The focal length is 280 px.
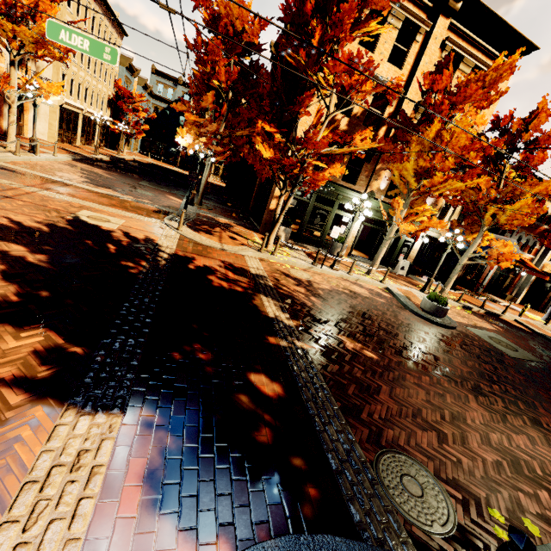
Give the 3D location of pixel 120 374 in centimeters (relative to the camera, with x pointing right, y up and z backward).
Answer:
(-208, -134, -371)

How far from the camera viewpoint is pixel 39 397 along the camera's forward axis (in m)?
3.08

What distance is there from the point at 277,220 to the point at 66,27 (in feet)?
28.3

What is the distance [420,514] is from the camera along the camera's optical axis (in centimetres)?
325

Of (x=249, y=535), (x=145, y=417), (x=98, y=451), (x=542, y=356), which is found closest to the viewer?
(x=249, y=535)

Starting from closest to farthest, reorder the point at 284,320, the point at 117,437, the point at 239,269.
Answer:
the point at 117,437, the point at 284,320, the point at 239,269

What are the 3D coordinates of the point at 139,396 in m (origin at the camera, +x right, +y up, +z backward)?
(-1.72, -1.54, -3.50)

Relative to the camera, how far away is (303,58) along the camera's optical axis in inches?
401

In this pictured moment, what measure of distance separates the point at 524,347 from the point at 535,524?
439 inches

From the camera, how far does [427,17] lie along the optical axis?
13688 mm

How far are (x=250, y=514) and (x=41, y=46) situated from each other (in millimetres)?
19415

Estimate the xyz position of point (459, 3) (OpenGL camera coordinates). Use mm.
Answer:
(8866, 13102, -13289)

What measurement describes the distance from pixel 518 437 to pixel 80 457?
24.1ft

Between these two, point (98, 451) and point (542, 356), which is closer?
point (98, 451)

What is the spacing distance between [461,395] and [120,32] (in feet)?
150

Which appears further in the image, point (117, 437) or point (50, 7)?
point (50, 7)

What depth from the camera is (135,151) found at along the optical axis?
4978 centimetres

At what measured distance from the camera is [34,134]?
1555cm

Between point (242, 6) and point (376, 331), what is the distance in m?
7.71

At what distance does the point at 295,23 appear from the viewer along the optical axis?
345 inches

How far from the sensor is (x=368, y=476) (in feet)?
11.5

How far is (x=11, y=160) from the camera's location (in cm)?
1300

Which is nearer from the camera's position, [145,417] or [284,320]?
[145,417]
